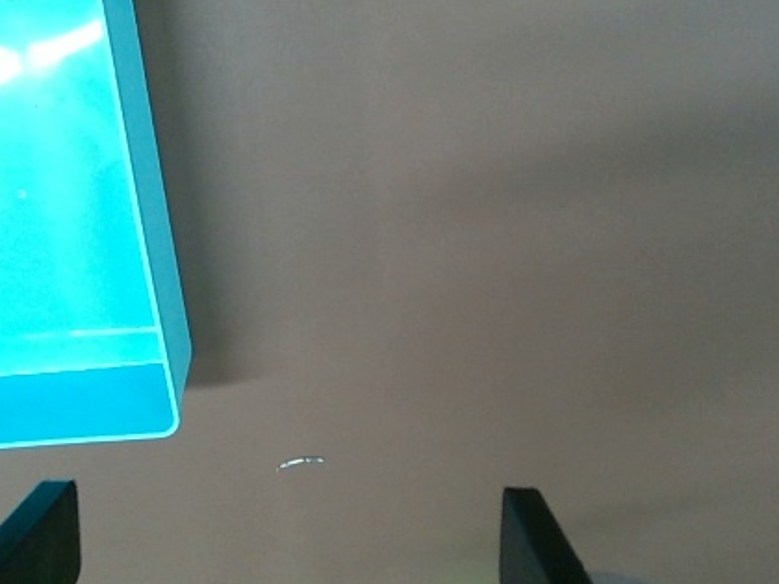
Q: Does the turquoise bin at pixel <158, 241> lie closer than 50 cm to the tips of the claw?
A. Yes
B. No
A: A. Yes
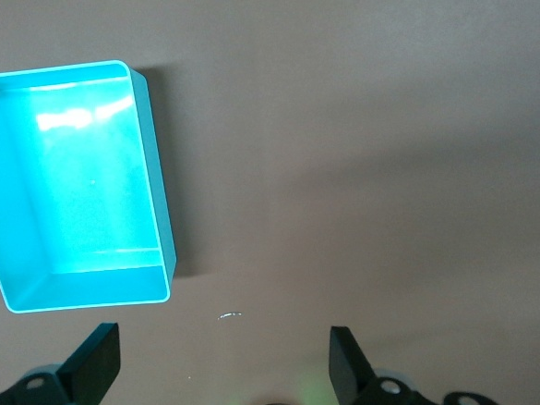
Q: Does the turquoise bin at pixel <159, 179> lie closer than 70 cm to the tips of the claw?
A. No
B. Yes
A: B. Yes
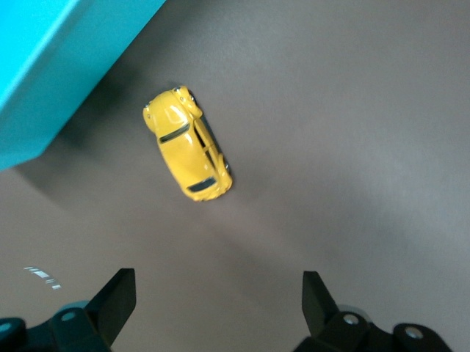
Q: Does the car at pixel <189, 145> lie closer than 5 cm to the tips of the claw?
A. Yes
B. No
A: B. No
